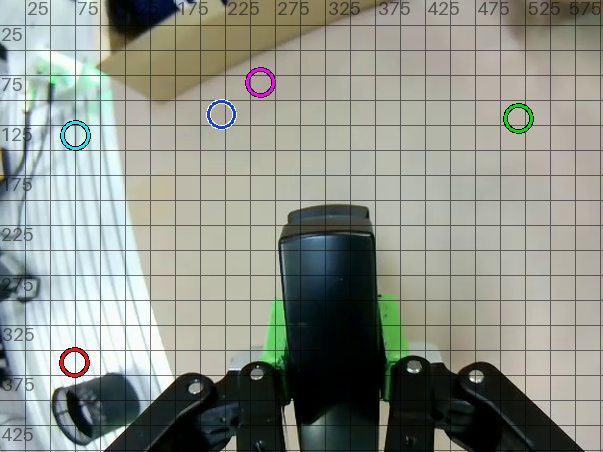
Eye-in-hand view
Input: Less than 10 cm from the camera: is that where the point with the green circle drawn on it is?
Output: No.
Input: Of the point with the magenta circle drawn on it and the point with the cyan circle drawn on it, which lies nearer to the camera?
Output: The point with the magenta circle drawn on it.
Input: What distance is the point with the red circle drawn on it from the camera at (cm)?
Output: 50.2 cm.
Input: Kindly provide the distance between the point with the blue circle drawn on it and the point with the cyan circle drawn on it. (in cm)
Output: 37.4 cm.
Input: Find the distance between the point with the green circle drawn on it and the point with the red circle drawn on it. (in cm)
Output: 63.3 cm.
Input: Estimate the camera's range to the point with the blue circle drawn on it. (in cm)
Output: 30.3 cm.
